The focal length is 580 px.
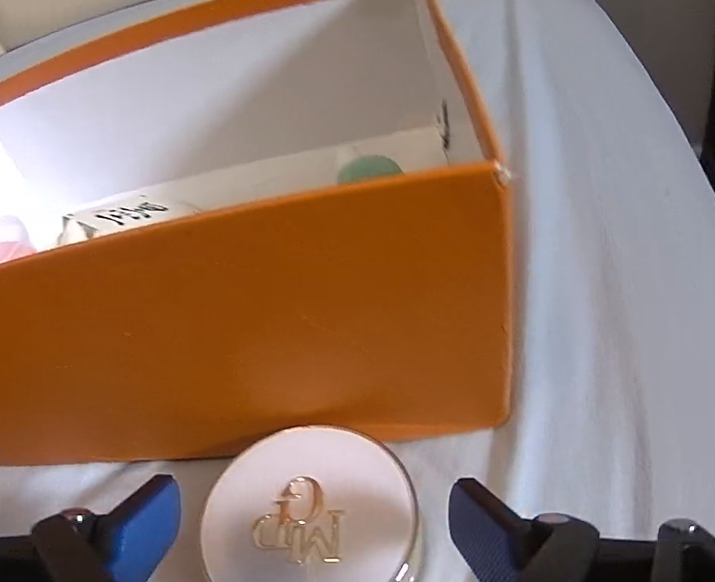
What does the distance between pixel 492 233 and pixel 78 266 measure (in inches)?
4.45

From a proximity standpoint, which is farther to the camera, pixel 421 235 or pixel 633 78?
pixel 633 78

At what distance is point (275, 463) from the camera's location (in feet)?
0.566

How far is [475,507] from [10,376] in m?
0.174

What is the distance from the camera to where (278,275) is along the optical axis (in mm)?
156

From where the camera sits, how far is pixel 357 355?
182mm

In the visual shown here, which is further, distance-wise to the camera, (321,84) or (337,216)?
(321,84)

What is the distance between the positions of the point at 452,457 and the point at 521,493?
0.030 metres

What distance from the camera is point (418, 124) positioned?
358 millimetres

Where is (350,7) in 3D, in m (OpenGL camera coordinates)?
(-0.001, 0.158, -0.301)

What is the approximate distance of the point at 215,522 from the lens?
0.161 meters

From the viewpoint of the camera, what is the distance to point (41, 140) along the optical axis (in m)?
0.350

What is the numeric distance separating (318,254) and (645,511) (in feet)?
0.496

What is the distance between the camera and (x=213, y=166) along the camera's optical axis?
378 millimetres

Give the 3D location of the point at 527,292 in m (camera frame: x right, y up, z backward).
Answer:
(0.079, 0.000, -0.266)

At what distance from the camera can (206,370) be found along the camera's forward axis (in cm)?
18.8

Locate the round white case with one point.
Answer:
(311, 527)

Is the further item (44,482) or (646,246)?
(646,246)
